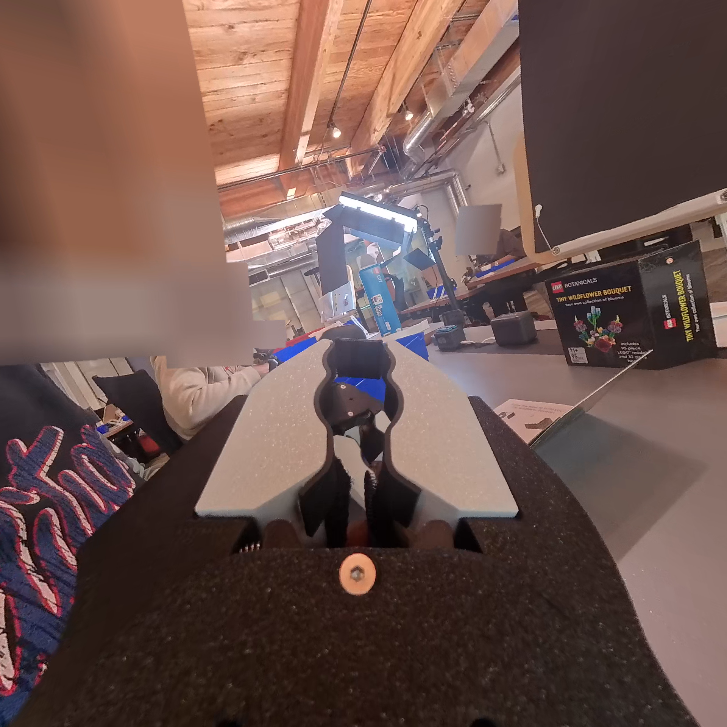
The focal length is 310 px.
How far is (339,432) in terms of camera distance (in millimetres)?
302

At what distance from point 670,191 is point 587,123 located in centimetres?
16.1

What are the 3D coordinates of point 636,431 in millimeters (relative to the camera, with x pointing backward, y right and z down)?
(-279, 249, 62)

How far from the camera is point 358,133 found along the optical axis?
473.6cm

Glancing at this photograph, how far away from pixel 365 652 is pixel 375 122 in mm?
5456

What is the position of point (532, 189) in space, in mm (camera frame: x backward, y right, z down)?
(-528, 293, -301)

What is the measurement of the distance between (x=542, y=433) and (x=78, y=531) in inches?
13.91

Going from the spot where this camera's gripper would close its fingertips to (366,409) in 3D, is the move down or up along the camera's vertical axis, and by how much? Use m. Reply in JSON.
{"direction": "down", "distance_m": 0.057}

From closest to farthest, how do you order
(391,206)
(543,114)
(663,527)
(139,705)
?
1. (139,705)
2. (663,527)
3. (543,114)
4. (391,206)

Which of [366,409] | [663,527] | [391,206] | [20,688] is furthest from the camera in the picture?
[391,206]

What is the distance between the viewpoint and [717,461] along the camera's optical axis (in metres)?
0.221

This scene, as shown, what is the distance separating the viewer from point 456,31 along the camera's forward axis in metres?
3.507

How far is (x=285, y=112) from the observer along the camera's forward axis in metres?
3.725

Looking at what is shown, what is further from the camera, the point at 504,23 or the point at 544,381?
the point at 504,23

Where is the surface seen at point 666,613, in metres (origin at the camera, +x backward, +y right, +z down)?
(-0.154, 0.153, 0.126)

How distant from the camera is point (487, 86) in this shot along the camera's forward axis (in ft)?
12.003

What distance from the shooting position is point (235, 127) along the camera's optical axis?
143.19 inches

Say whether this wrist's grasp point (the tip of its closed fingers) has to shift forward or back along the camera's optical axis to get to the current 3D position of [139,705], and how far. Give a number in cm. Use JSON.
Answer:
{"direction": "back", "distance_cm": 10.7}

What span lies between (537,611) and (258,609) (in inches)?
1.66

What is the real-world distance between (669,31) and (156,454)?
5.062 m

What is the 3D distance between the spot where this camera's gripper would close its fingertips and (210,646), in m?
0.114

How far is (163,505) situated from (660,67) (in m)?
0.621

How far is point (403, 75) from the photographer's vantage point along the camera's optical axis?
3533mm

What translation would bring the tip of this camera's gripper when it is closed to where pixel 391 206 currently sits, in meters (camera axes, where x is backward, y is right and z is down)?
(-0.852, 0.093, -0.505)

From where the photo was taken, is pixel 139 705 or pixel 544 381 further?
pixel 544 381

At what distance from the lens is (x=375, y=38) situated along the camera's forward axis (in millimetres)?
3233
